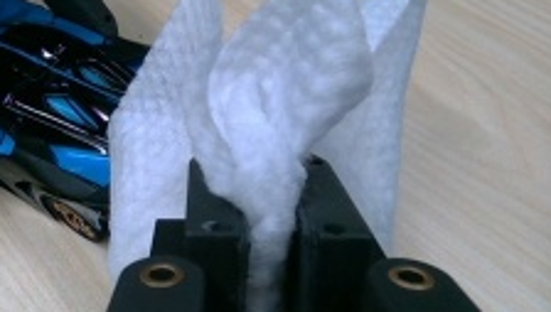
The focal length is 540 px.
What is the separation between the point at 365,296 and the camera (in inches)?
2.81

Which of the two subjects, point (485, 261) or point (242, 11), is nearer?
point (485, 261)

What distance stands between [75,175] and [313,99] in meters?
0.09

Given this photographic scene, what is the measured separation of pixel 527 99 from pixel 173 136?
0.15 m

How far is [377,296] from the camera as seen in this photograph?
68 mm

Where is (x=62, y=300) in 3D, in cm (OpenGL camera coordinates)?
(-6.4, -4.4, -15.4)

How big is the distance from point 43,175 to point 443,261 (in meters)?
0.12

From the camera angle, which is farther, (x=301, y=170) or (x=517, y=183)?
(x=517, y=183)

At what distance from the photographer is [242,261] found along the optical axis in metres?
0.08

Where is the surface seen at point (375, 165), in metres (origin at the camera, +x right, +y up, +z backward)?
(0.022, -0.002, -0.125)

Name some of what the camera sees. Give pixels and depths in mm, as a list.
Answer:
- car (13,114): 161 mm
- crumpled white wipe (284,101): 93 mm

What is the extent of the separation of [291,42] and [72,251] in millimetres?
108

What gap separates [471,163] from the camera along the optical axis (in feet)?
0.62

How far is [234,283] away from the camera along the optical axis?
77mm

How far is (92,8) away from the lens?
189mm

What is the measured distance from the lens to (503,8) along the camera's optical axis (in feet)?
0.78

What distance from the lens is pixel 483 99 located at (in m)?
0.21

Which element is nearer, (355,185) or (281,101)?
(281,101)
